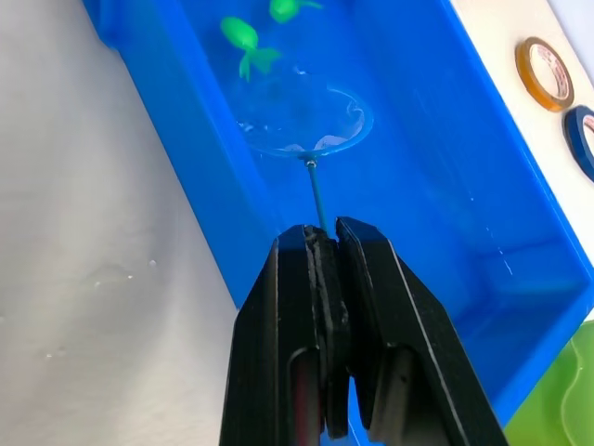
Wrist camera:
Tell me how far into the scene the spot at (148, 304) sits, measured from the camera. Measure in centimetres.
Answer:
17.2 centimetres
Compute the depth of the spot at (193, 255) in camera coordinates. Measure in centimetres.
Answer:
18.7 centimetres
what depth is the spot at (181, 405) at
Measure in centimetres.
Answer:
16.6 centimetres
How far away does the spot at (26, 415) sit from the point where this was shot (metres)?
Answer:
0.143 metres
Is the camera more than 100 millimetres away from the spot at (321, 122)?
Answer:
Yes
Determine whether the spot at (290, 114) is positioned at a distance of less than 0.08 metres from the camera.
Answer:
No
